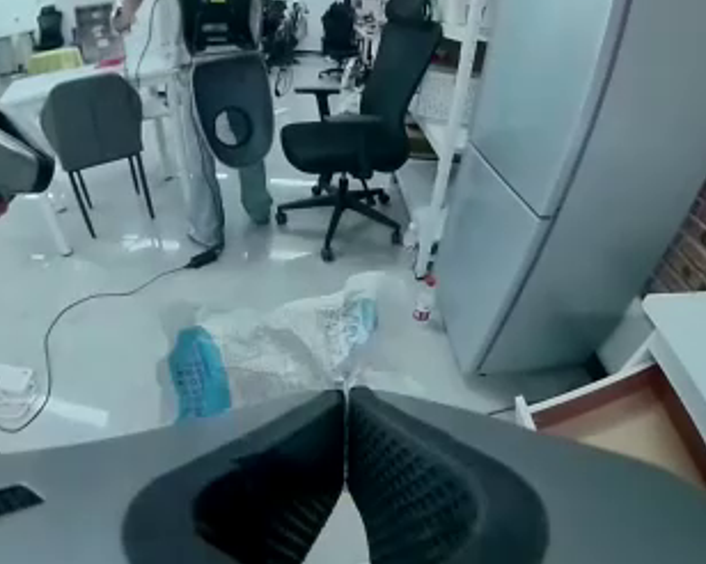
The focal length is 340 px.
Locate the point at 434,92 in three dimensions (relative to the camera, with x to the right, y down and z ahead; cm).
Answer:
(38.3, -85.6, 142.3)

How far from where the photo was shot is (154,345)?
1.23 m

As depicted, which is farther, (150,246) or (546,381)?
(150,246)

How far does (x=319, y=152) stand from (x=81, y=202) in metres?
1.23

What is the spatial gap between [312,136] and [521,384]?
138.5 centimetres

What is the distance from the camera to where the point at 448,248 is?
1378 millimetres

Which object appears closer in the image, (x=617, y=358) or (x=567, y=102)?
(x=567, y=102)

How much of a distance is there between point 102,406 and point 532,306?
1417 millimetres

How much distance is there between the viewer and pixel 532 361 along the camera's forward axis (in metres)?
1.24

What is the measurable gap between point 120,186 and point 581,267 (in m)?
2.46

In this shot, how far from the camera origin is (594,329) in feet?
3.83

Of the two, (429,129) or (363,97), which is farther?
(363,97)

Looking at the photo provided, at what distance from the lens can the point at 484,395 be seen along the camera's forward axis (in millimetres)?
1232

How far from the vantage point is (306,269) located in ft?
5.30

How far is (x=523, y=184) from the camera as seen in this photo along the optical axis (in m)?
0.82

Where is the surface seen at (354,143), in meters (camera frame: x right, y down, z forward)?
(0.007, -0.595, 1.418)

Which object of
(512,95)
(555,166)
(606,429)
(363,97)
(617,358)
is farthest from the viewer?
(363,97)

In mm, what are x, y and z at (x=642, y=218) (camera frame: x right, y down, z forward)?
(818, -144, 811)

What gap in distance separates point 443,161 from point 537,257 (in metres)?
0.59

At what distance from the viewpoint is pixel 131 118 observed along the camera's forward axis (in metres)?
1.31

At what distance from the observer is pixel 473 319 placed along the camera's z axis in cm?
116.1

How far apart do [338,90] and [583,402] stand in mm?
1739

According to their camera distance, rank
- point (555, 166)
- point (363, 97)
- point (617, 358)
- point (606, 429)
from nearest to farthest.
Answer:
point (606, 429) → point (555, 166) → point (617, 358) → point (363, 97)
